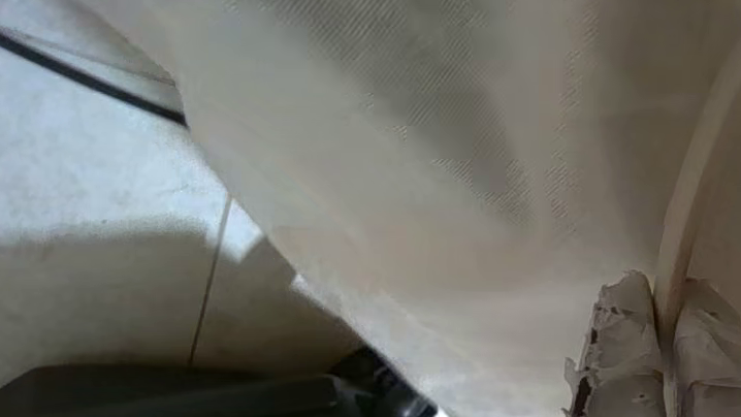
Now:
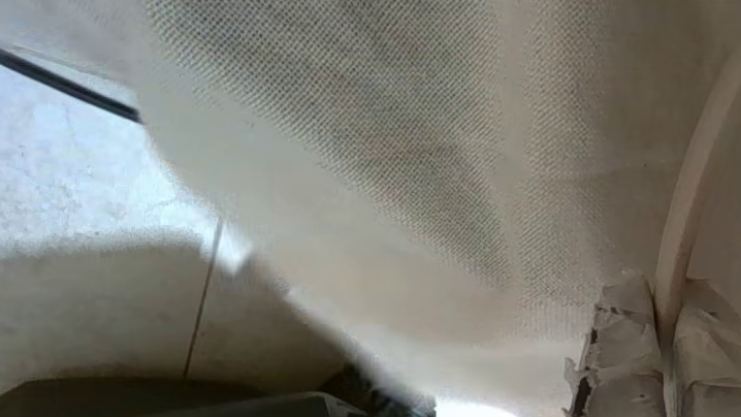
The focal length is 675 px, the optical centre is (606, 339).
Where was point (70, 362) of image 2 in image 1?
[77, 350]
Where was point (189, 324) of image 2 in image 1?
[194, 312]
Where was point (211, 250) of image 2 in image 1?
[216, 238]
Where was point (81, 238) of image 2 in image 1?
[88, 226]
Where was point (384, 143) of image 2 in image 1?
[417, 87]
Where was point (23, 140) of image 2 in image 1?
[31, 128]
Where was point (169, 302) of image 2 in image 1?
[175, 290]
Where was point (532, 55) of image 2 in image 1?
[558, 0]
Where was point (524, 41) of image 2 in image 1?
out of view
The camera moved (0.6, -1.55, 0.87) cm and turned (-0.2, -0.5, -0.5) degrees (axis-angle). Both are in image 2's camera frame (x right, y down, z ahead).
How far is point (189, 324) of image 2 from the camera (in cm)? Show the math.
Same point in image 1: (194, 312)
Lens distortion: small
Corrected for the turn = (194, 312) rotated by (0.2, 0.5, 0.5) degrees = (202, 306)
Parallax in y = 306 - 324 = -18 px
Pixels from centre = 306 - 339 = -33 px
Depth = (focal length * move down - pixels from centre * move ahead) / parallax = (675 * (-1.55) - (-33) * 0.87) / (-18) = (-1046.25 - (-28.71)) / (-18) = -1017.54 / (-18) = 56.5 cm
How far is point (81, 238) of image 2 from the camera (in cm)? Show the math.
Same point in image 1: (88, 226)
Lens distortion: too large to triangulate
Depth by eye: about 50.0 cm
